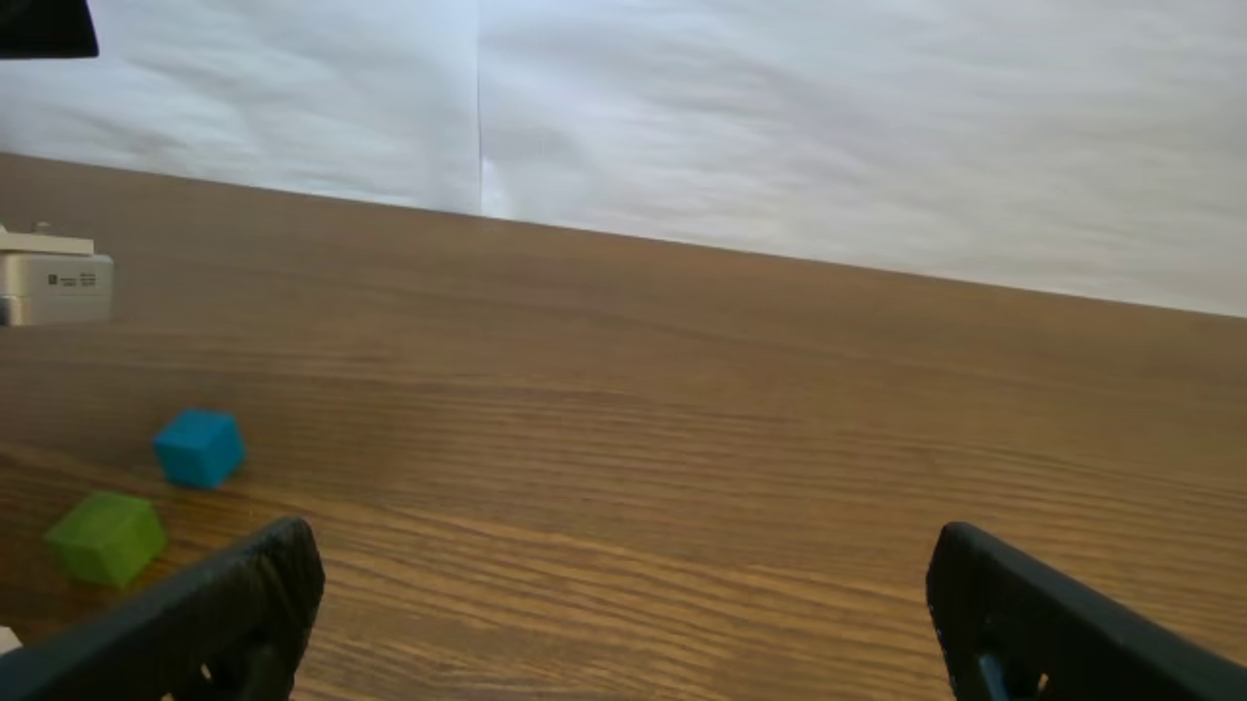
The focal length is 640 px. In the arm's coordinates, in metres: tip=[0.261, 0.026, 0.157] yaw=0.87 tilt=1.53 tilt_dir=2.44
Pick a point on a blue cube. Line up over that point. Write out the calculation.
Blue cube: pixel (201, 450)
Going straight down, the gripper lands: below the picture
Gap right in the picture ≈ -0.200 m
Gap up in the picture ≈ 0.170 m
Picture right, in the arm's axes = (cos(yaw), sin(yaw)) = (cos(0.87), sin(0.87)) = (0.645, 0.764)
Picture up, in the arm's axes = (-sin(yaw), cos(yaw)) = (-0.764, 0.645)
Move = gap right × picture right + gap up × picture up = -0.200 × (0.645, 0.764) + 0.170 × (-0.764, 0.645) = (-0.259, -0.043) m
Target = tip + move = (0.261, 0.026) + (-0.259, -0.043) = (0.002, -0.017) m
Length of the move = √((-0.259)² + (-0.043)²) = 0.263 m
Lined up before the move (within 0.02 m)? 0.263 ≥ 0.02, so no
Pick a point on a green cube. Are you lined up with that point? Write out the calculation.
Green cube: pixel (106, 538)
Going straight down, the gripper lands: below the picture
Gap right in the picture ≈ -0.202 m
Gap up in the picture ≈ 0.109 m
Picture right, in the arm's axes = (cos(yaw), sin(yaw)) = (cos(0.87), sin(0.87)) = (0.645, 0.764)
Picture up, in the arm's axes = (-sin(yaw), cos(yaw)) = (-0.764, 0.645)
Move = gap right × picture right + gap up × picture up = -0.202 × (0.645, 0.764) + 0.109 × (-0.764, 0.645) = (-0.214, -0.084) m
Target = tip + move = (0.261, 0.026) + (-0.214, -0.084) = (0.047, -0.058) m
Length of the move = √((-0.214)² + (-0.084)²) = 0.230 m
Lined up (within 0.02 m)? 0.230 ≥ 0.02, so no
